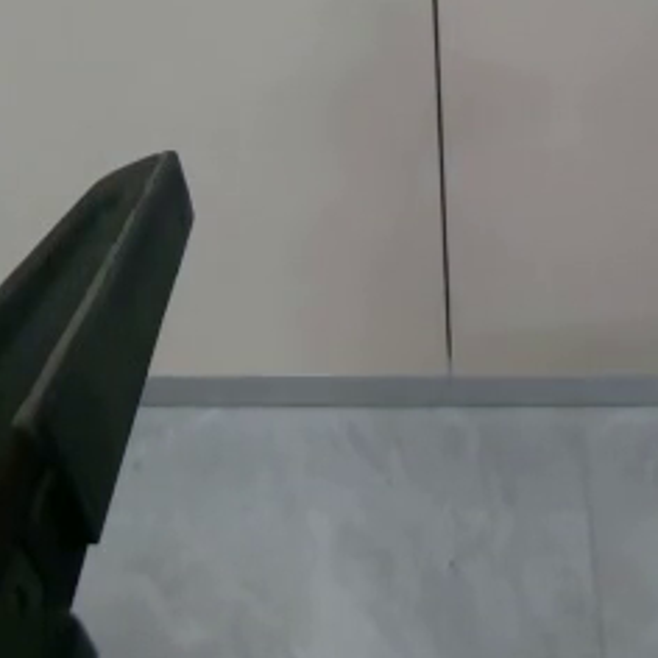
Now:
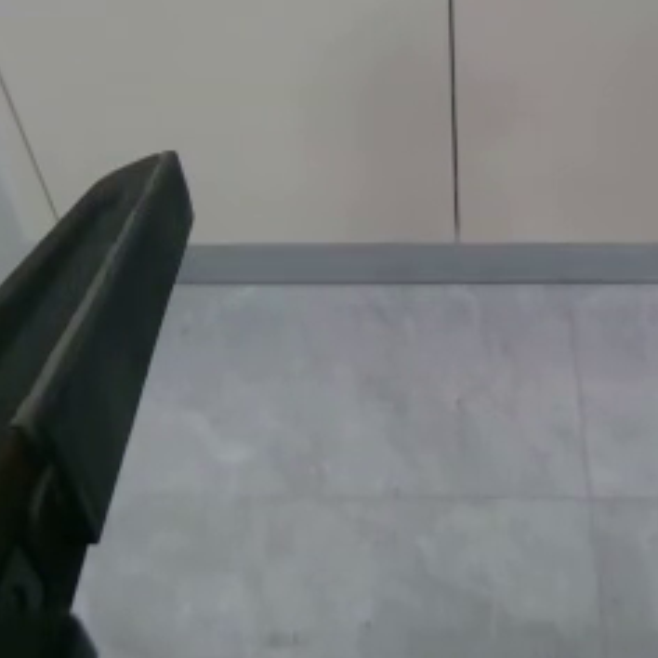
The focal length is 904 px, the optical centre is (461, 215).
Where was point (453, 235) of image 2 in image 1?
[445, 368]
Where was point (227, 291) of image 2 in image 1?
[187, 414]
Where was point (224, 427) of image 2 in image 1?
[177, 597]
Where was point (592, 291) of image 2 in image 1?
[606, 413]
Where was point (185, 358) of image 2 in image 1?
[136, 503]
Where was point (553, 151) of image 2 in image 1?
[563, 279]
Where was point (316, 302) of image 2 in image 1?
[289, 428]
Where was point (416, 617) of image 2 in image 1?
out of view
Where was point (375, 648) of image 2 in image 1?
out of view
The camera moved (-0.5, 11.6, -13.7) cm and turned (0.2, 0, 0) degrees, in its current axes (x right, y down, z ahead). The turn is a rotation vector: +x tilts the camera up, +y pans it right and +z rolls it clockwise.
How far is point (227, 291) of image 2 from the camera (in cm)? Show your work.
Same point in image 1: (187, 414)
Lens distortion: small
Corrected for the turn = (187, 414) rotated by (-0.2, 0, 0) degrees = (187, 417)
Disparity in y = 417 - 291 = 126 px
Pixels from centre = 417 - 215 = 202 px
Depth = (focal length × move down - pixels from centre × move ahead) / disparity = (904 × 11.6 - 202 × (-13.7)) / 126 = (10486.4 - (-2767.4)) / 126 = 13253.8 / 126 = 105.2 cm
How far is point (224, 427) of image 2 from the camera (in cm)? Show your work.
Same point in image 1: (177, 597)
Lens distortion: small
Corrected for the turn = (177, 597) rotated by (-0.2, 0, 0) degrees = (177, 601)
Disparity in y = 601 - 427 = 174 px
Pixels from centre = 601 - 215 = 386 px
Depth = (focal length × move down - pixels from centre × move ahead) / disparity = (904 × 11.6 - 386 × (-13.7)) / 174 = (10486.4 - (-5288.2)) / 174 = 15774.6 / 174 = 90.7 cm
